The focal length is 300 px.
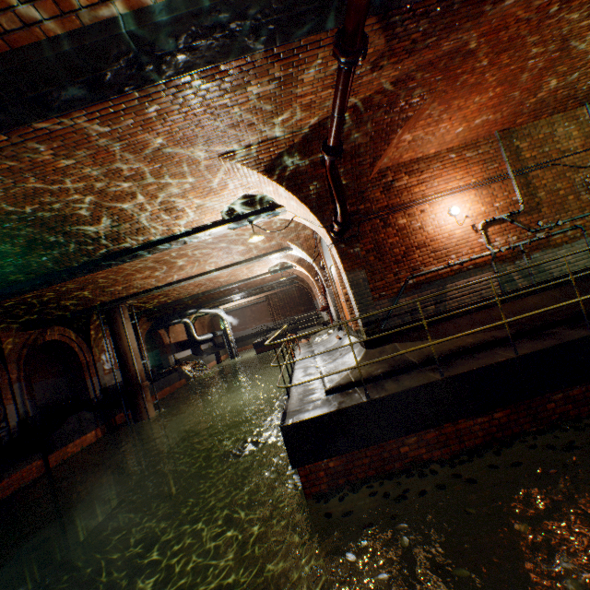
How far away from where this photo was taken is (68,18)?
2354mm

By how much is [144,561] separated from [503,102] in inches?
678

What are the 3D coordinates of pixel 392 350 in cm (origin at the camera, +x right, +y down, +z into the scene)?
(214, 123, 649)

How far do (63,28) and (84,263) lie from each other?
629 centimetres

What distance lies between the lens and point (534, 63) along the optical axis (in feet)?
17.7

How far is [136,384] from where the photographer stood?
14.4 meters

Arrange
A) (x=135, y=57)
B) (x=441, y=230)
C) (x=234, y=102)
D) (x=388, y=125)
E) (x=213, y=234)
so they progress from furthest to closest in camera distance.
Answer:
1. (x=213, y=234)
2. (x=441, y=230)
3. (x=388, y=125)
4. (x=234, y=102)
5. (x=135, y=57)

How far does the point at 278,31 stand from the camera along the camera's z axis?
2812 mm

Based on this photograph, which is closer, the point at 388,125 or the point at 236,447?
the point at 388,125

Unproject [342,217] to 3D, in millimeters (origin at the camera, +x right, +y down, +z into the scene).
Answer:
(924, -1515, 5738)

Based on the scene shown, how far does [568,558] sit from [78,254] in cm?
1102

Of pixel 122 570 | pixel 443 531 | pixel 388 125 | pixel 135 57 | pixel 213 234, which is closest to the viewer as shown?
pixel 135 57

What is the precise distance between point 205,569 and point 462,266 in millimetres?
12012

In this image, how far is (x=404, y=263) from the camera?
7.14 m

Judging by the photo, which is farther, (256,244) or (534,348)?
(256,244)

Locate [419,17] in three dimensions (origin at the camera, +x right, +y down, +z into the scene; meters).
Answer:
(1.45, -3.23, 3.43)

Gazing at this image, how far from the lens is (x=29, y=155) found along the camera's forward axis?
3.79 metres

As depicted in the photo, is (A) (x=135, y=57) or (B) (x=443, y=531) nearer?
(A) (x=135, y=57)

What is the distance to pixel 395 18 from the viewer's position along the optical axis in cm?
333

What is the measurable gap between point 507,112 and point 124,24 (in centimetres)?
772

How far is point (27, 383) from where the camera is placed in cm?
1320

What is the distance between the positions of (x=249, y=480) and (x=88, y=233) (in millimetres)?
13008

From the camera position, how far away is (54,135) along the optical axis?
3.56 metres
